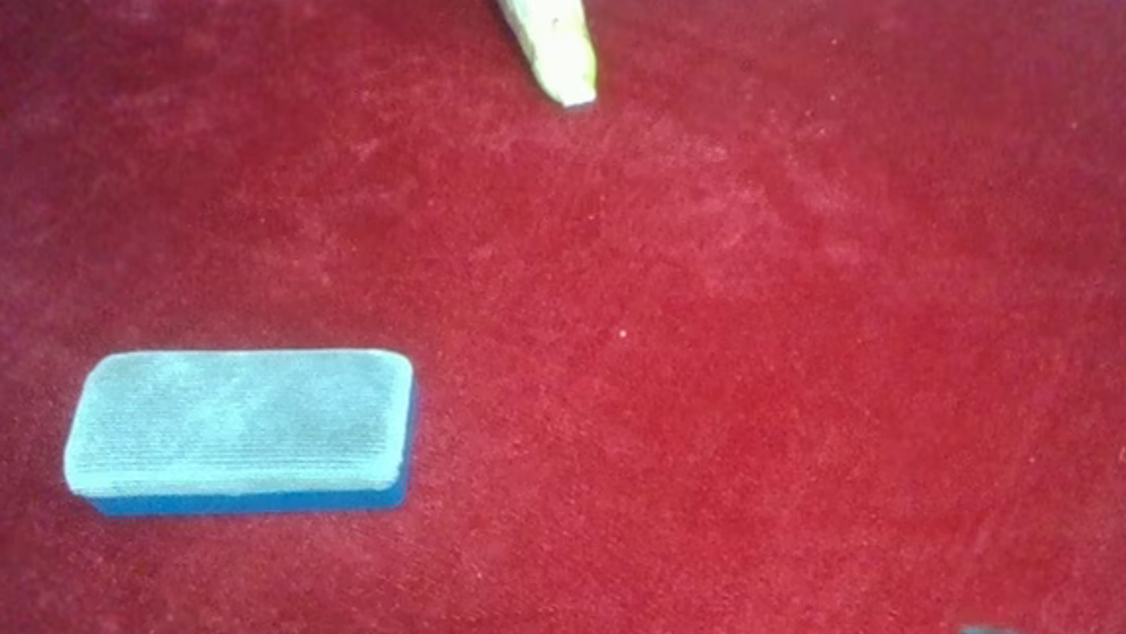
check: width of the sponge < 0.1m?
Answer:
Yes.
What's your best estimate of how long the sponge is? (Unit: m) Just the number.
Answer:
0.110
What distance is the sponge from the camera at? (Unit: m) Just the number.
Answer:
0.390
